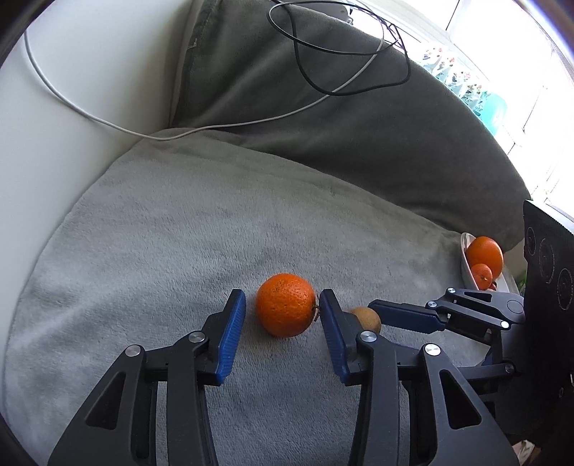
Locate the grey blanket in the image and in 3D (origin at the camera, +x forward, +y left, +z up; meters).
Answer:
(179, 233), at (0.143, 0.073, 0.003)

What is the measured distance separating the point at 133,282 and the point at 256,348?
83 millimetres

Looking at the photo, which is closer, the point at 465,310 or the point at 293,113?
the point at 465,310

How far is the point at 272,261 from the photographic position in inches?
6.17

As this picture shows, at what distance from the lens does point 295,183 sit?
22.5cm

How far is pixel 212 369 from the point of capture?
0.06 m

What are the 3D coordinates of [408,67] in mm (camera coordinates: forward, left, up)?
(172, -150, 204)

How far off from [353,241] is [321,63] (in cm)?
20.3

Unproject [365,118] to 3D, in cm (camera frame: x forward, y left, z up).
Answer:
(23.3, -10.4, 15.0)

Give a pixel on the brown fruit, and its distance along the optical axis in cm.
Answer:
(370,318), 12.8 cm

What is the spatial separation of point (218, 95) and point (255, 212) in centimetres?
17.3

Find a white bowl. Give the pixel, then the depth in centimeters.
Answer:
(466, 265), 20.5 centimeters

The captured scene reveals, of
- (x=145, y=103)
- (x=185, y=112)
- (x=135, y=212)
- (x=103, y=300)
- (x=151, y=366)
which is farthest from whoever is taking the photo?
(x=185, y=112)

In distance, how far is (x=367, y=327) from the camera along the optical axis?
0.407 feet

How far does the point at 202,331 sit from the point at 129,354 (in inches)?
1.30

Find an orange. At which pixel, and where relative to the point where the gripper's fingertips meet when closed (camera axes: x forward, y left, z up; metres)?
(285, 305), offset (-0.022, -0.002, 0.001)

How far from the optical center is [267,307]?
0.361 feet

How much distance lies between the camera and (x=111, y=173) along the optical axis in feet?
0.49

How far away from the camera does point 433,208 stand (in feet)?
1.05

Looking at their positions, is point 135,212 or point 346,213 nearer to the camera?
point 135,212

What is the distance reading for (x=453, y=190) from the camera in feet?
0.95
